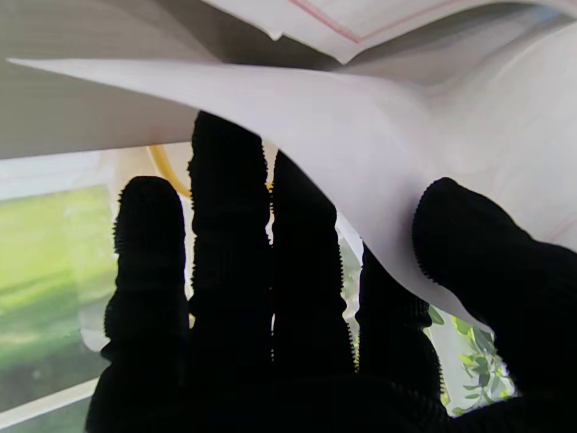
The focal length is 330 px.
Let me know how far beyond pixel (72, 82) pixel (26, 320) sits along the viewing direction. 0.117m.
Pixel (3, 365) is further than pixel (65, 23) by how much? 0.154m.
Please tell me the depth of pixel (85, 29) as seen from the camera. 0.116m.
